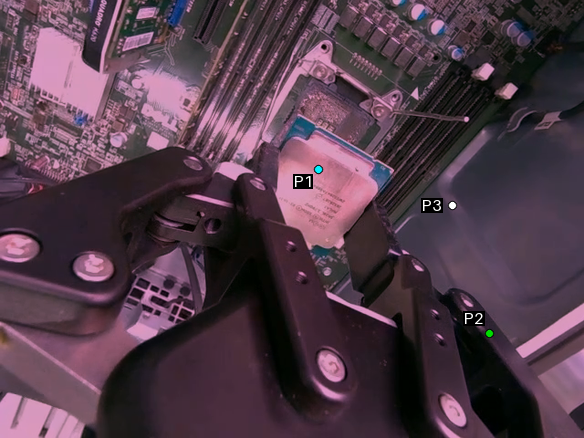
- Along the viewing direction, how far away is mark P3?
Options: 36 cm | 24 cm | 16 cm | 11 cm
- 24 cm
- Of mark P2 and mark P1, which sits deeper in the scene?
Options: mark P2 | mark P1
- mark P1
